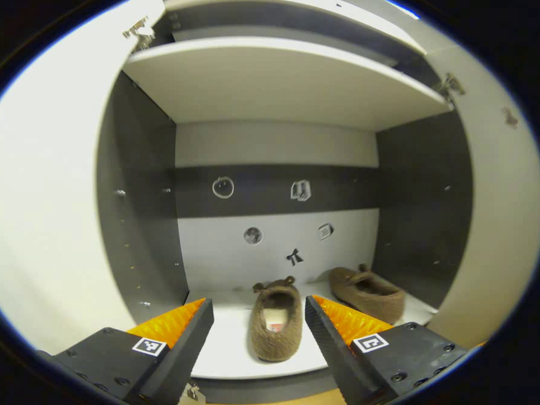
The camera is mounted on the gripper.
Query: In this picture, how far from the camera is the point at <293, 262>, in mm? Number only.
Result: 434
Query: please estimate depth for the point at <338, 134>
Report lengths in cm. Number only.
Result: 42.0
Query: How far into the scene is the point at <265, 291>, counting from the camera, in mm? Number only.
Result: 332
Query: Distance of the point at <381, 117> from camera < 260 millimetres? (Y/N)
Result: N
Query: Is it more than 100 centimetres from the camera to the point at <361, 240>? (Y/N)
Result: N
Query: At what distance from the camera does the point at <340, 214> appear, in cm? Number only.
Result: 43.8
